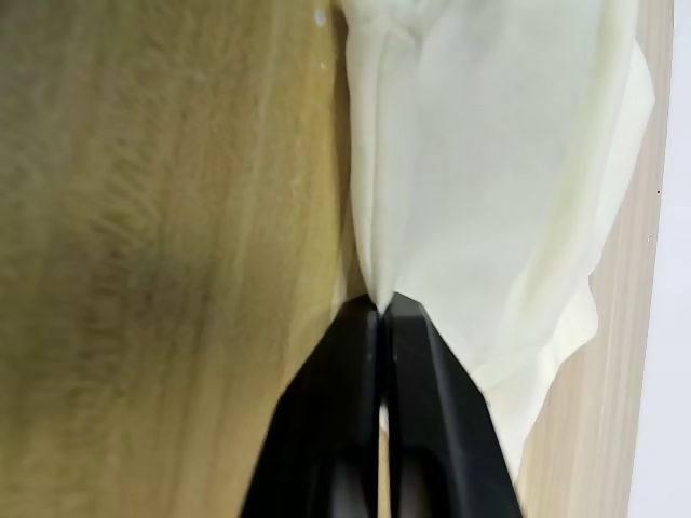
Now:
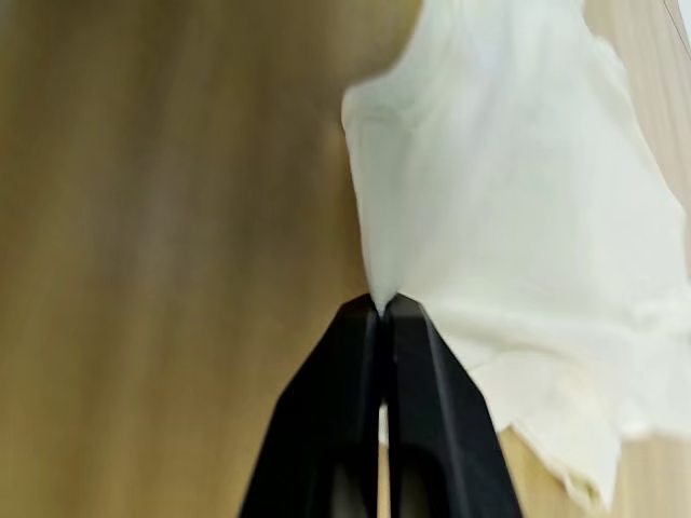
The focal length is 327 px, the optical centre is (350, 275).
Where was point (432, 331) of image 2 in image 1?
on the gripper
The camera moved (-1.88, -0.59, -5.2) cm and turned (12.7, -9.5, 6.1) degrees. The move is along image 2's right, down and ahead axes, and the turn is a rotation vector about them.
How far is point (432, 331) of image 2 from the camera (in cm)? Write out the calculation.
Match in image 1: it moves with the camera, so can't triangulate
Estimated depth: about 7.2 cm
